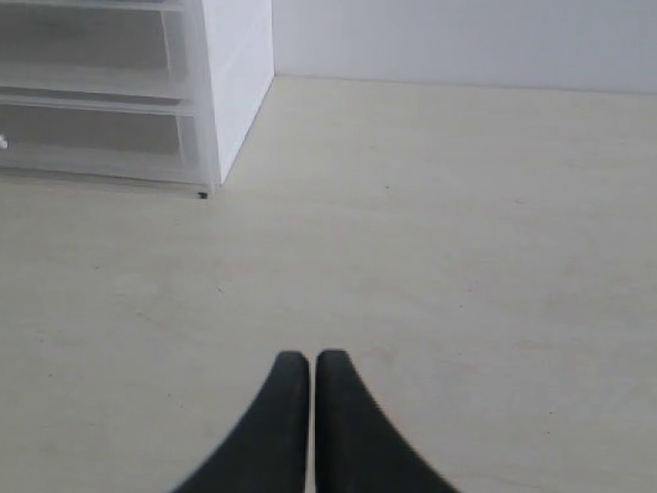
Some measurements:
Prompt: which one is more distant the surface at (645, 425) or the surface at (109, 25)
Tell me briefly.
Response: The surface at (109, 25) is further away.

Prompt: How far into the scene is the surface at (487, 345), counting from the camera? Report lengths in millimetres. Tell me briefly.
Response: About 356mm from the camera.

Prompt: How much distance separates the camera from the surface at (399, 429)? Report lengths in millimetres. Tell me briefly.
Response: I'd estimate 310mm.

Prompt: How far would I have to move to get from the surface at (487, 345) to the surface at (109, 25) in a straight line? Report lengths in millimetres. Tell me briefly.
Response: That's roughly 319mm.

